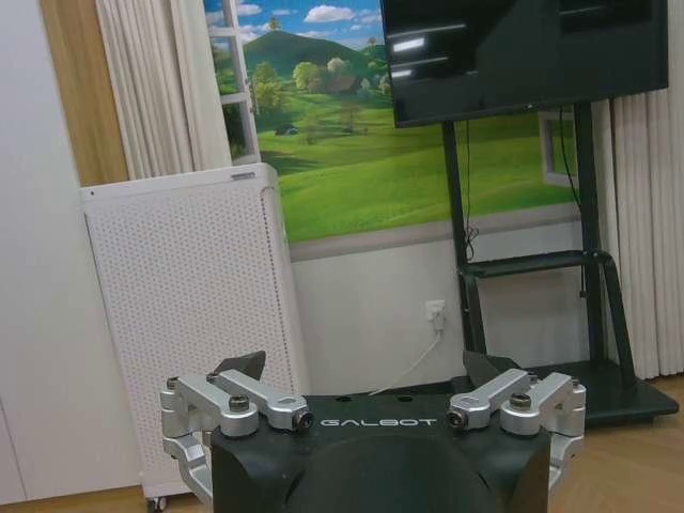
Query: What's the z-distance of the point at (285,140) from the camera (m)?
Result: 1.72 m.
Query: Tell me by how much the point at (125,119) is farther from the camera than the point at (65,51). Give it in m.
Result: That's about 0.27 m.
Query: Estimate the depth separation of the point at (335,78) relative to the point at (53,444). Give it in m.
Result: That's about 0.30 m.
Query: How far does the point at (538,58) lie from the point of view of this shot (m)?
Result: The depth is 1.46 m.
Query: Estimate how far from the lens the point at (442,259) is. Give it in m.
Result: It's 1.81 m away.
